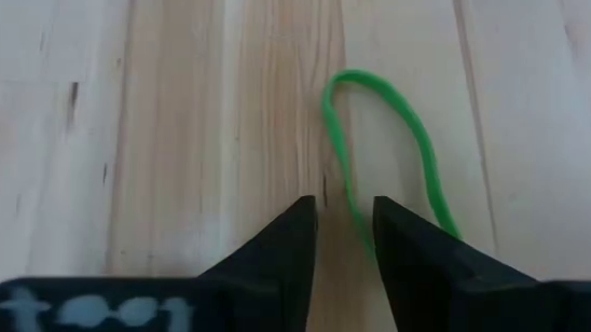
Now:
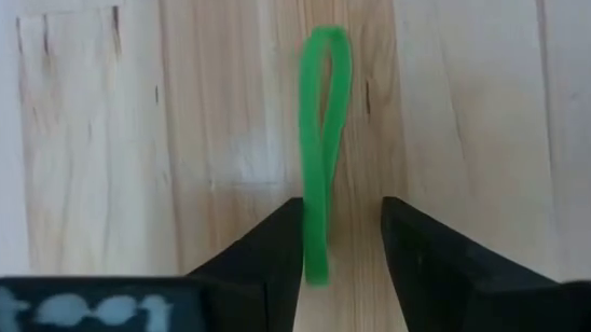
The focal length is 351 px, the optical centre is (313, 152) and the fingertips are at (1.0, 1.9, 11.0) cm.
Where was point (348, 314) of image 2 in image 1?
out of view
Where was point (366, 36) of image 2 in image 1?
[324, 138]
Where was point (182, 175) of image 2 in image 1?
[118, 261]
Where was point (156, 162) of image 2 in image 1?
[91, 243]
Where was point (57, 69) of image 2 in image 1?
out of view
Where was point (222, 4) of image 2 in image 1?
[187, 93]
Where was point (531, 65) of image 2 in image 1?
[473, 169]
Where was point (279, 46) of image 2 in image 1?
[240, 138]
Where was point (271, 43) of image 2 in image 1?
[232, 133]
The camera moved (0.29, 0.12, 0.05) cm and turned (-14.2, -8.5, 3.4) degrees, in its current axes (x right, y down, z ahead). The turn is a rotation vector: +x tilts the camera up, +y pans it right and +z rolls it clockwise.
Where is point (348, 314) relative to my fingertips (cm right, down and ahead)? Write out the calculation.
Same point in image 1: out of view, so can't triangulate
Estimated depth ≈ 11.1 cm
Right of the camera = (x - centre x) · depth / focal length = (348 - 313) · 11.1 / 351 = 1.1 cm
Down from the camera = (y - centre y) · depth / focal length = (314 - 152) · 11.1 / 351 = 5.1 cm
Offset = (right, down, depth) - fingertips = (1.1, 5.1, 11.1) - (1.0, 1.9, 11.0) = (0.1, 3.2, 0.1) cm
Would closing now pinch that exact spot? no
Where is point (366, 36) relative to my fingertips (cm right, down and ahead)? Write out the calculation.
Same point in image 1: (324, 138)
Lens distortion: small
With the camera's turn undone = (324, 138) rotated by (14.2, 8.5, -3.4) degrees = (375, 45)
Shift in x = 375 - 366 = 9 px, too small to triangulate
Estimated depth ≈ 11.1 cm
Right of the camera = (x - centre x) · depth / focal length = (366 - 313) · 11.1 / 351 = 1.7 cm
Down from the camera = (y - centre y) · depth / focal length = (36 - 152) · 11.1 / 351 = -3.7 cm
Offset = (right, down, depth) - fingertips = (1.7, -3.7, 11.1) - (1.0, 1.9, 11.0) = (0.7, -5.6, 0.1) cm
Would closing now pinch that exact spot? no
